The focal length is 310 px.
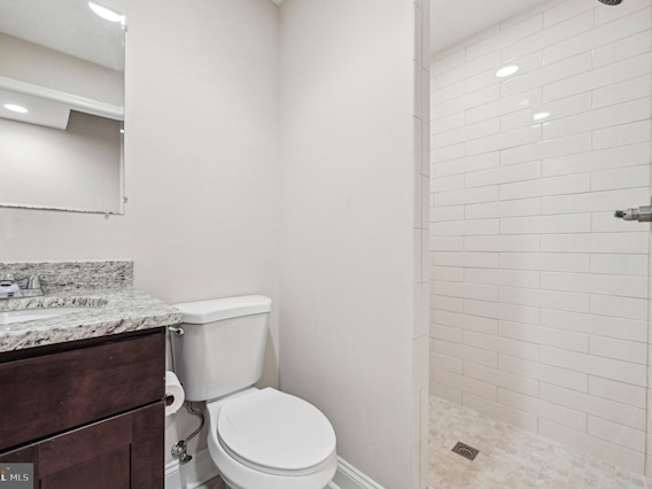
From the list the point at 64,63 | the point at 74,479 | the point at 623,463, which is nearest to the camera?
the point at 74,479

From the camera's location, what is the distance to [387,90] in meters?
1.21

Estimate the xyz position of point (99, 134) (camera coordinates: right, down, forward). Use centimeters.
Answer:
(-87, -42, 119)

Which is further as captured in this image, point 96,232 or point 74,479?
point 96,232

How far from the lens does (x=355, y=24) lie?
133 centimetres

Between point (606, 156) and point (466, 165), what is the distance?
0.69 metres

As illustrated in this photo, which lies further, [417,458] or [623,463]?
[623,463]

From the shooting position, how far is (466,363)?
204cm

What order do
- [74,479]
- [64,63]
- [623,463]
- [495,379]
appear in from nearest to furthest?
[74,479], [64,63], [623,463], [495,379]

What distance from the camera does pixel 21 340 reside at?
0.62 m

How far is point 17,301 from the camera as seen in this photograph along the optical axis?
934 millimetres

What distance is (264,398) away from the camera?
4.25ft

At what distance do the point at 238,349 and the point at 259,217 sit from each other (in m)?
0.67

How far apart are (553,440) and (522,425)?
0.15 metres

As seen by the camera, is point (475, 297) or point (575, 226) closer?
point (575, 226)

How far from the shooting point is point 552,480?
1426 mm

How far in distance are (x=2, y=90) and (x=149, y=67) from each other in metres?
0.49

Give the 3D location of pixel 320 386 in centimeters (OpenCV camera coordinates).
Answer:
(-3, 67, 148)

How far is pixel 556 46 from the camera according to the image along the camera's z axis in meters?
1.69

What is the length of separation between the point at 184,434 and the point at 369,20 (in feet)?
6.31

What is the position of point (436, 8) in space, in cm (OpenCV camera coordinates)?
(61, -131, 175)

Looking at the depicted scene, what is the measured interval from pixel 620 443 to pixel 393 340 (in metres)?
1.30

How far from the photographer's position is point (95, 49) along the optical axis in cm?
119
